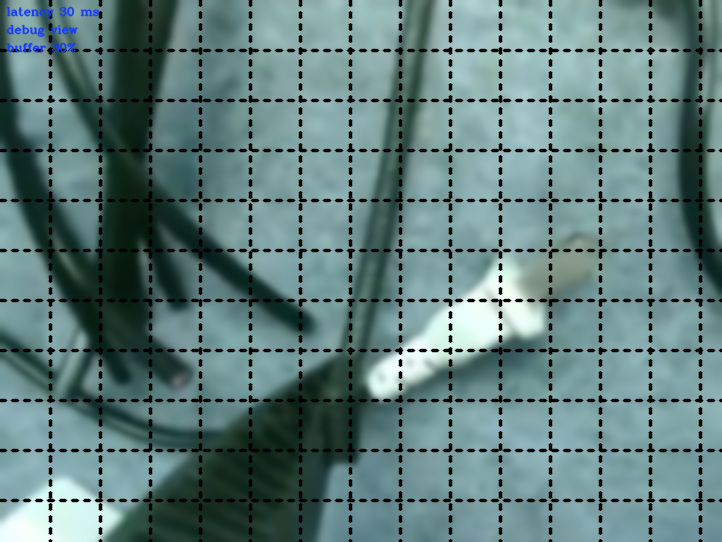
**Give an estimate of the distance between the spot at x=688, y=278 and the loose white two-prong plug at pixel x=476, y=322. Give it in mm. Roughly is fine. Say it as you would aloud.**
forty-four millimetres

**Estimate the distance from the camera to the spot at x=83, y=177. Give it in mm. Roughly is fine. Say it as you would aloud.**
one hundred fifty-five millimetres

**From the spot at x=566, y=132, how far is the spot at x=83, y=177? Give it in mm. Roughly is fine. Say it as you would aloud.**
one hundred six millimetres

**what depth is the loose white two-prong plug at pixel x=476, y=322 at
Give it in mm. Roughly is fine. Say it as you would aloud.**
one hundred thirty-five millimetres

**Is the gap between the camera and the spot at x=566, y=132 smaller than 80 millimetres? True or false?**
false

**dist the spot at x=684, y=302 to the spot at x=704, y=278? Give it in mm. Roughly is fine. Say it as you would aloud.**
six millimetres

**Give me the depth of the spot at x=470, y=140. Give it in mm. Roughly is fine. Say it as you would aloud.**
one hundred thirty-eight millimetres

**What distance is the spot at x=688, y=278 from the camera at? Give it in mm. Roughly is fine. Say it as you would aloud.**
one hundred thirty-three millimetres

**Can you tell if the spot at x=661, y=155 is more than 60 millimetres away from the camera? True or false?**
true

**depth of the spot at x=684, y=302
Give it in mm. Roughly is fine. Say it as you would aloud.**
one hundred thirty-three millimetres

